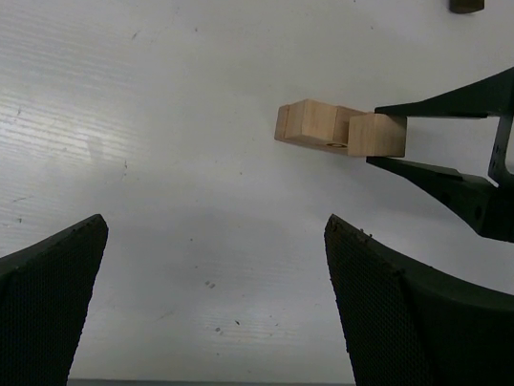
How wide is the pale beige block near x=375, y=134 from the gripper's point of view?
0.039 metres.

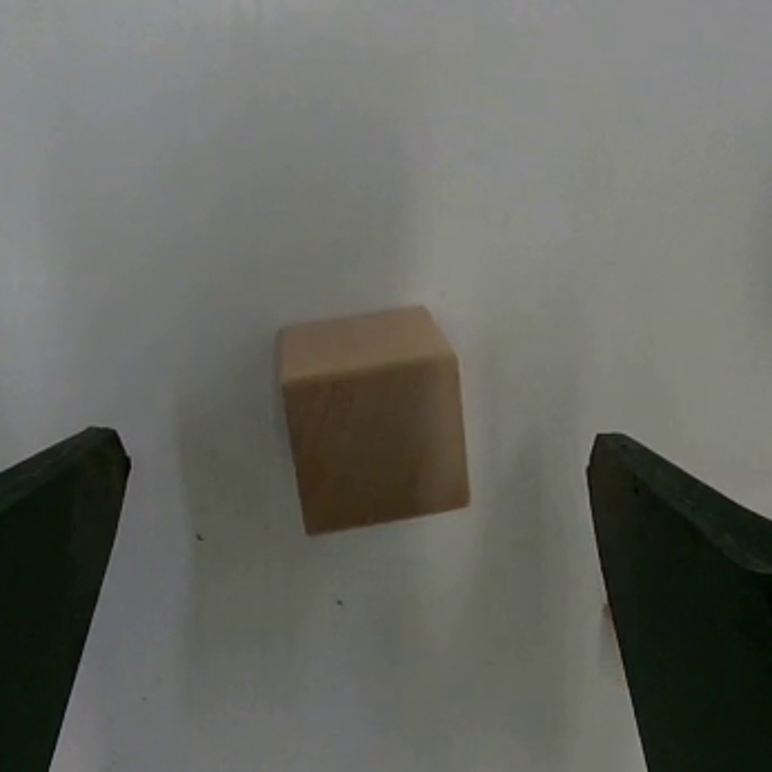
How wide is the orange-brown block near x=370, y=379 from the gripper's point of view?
0.029 metres.

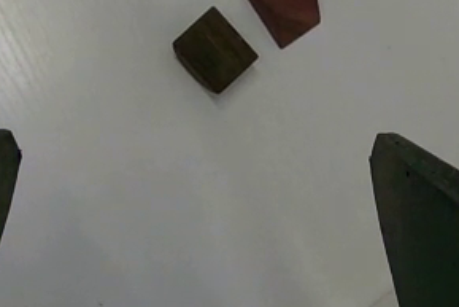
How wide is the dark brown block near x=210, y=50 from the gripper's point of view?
0.032 metres.

